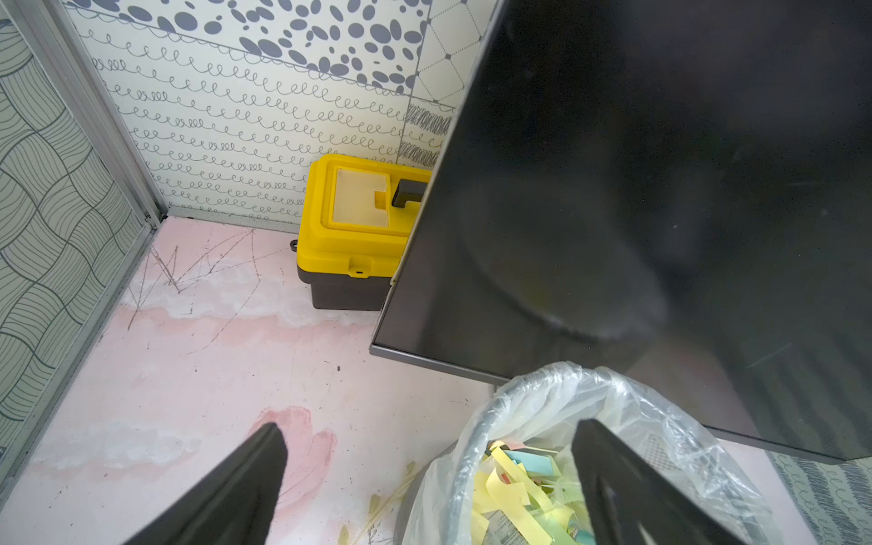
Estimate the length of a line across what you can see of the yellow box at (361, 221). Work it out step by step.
Physical size ≈ 16.6 cm
Endpoints: (352, 276), (372, 160)
Size in pixels = sqrt((372 - 352)^2 + (276 - 160)^2) = 118 px
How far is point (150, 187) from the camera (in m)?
0.499
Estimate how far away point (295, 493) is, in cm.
36.1
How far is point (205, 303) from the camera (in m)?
0.451
